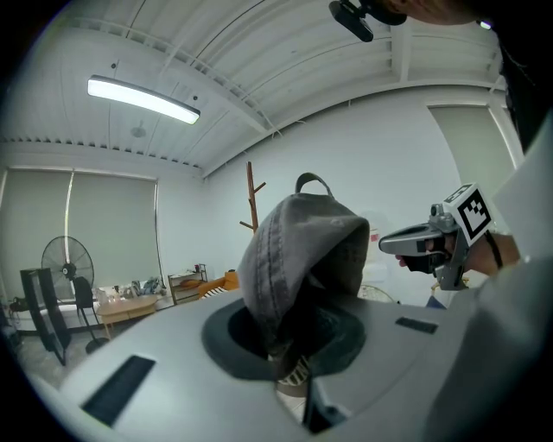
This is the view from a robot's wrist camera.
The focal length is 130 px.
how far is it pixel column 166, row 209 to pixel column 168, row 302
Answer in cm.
170.8 cm
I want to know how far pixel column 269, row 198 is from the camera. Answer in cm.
184.4 cm
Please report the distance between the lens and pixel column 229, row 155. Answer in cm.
209.2 cm
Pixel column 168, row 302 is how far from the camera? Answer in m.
1.648 m
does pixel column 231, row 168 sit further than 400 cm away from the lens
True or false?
false
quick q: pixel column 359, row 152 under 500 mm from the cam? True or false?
false
